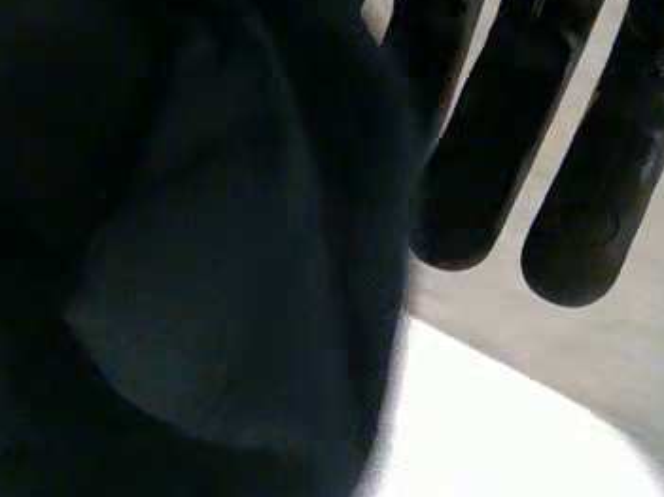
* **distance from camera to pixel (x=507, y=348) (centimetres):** 48.3
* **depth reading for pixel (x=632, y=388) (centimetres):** 47.5
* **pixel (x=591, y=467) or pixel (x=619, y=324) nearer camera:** pixel (x=591, y=467)
